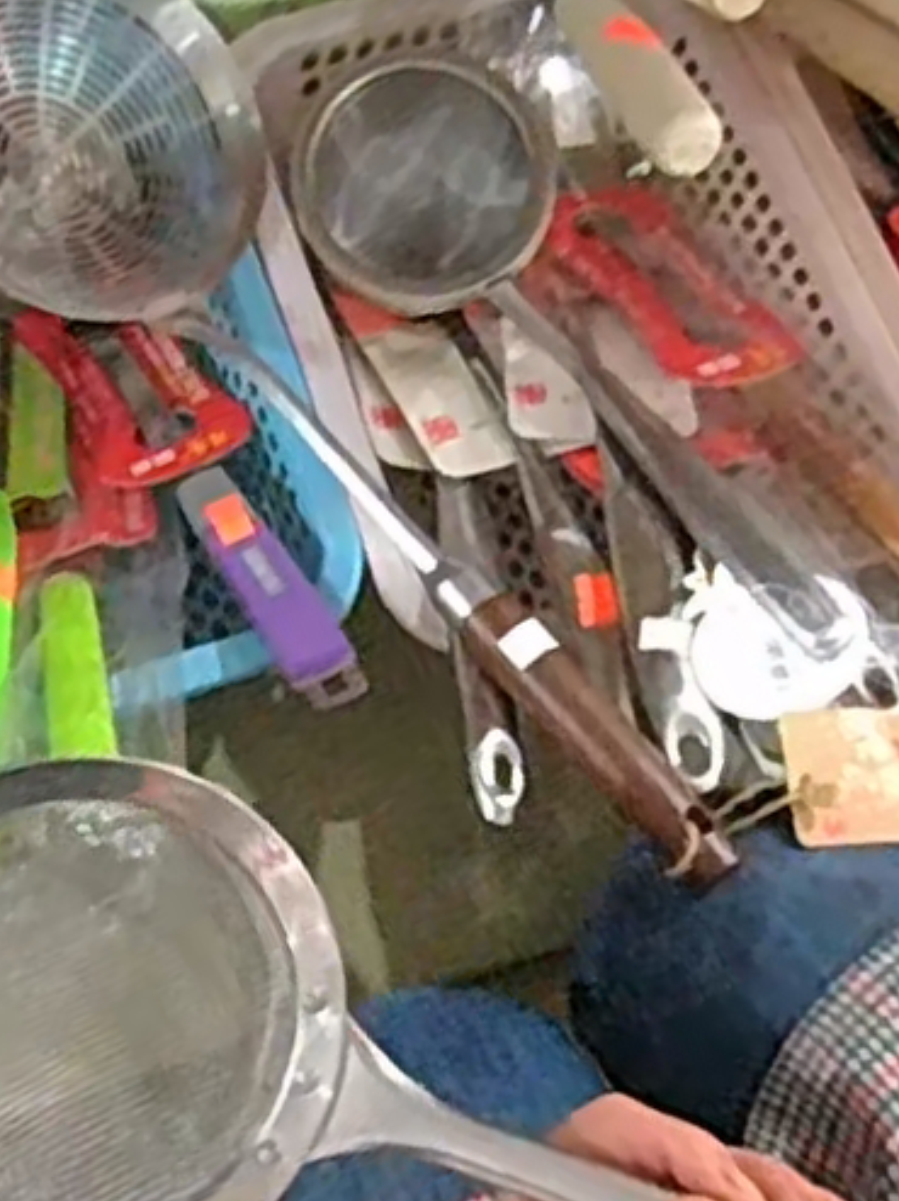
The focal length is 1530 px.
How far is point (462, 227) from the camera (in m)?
0.547
